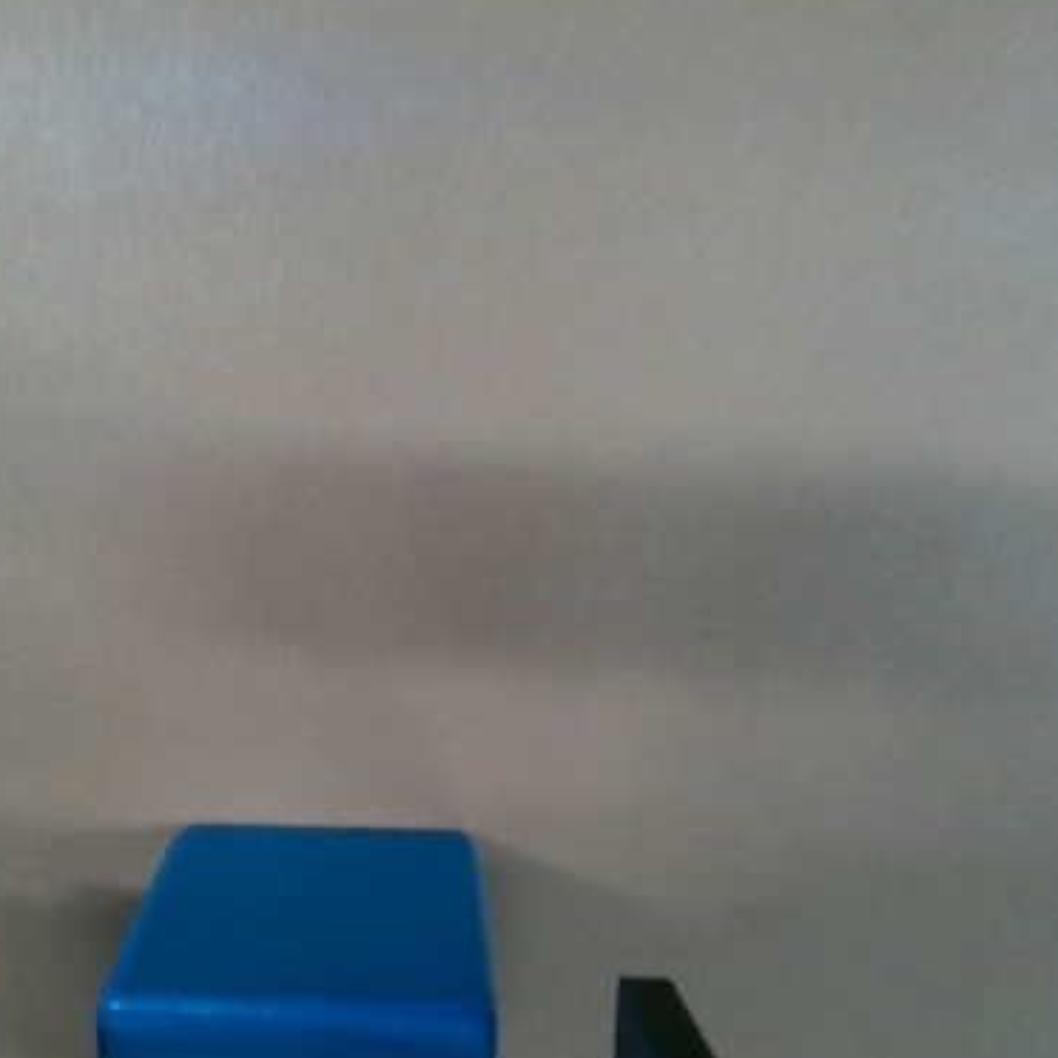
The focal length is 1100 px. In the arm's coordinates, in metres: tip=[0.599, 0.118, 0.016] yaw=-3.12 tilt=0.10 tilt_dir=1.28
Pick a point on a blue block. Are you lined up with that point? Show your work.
Blue block: at (297, 1011)
Where the gripper would land: (304, 1005)
Offset right in the image ≈ 0.002 m
Offset up in the image ≈ 0.019 m
Image right, in the arm's axes = (cos(yaw), sin(yaw)) = (cos(-3.12), sin(-3.12)) = (-1.000, -0.022)
Image up, in the arm's axes = (-sin(yaw), cos(yaw)) = (0.022, -1.000)
Move = offset right × image right + offset up × image up = 0.002 × (-1.000, -0.022) + 0.019 × (0.022, -1.000) = (-0.002, -0.019) m
Goal = tip + move = (0.599, 0.118) + (-0.002, -0.019) = (0.597, 0.099) m
Length of the move = √((-0.002)² + (-0.019)²) = 0.019 m
Lined up (within 0.02 m)? 0.019 < 0.02, so yes
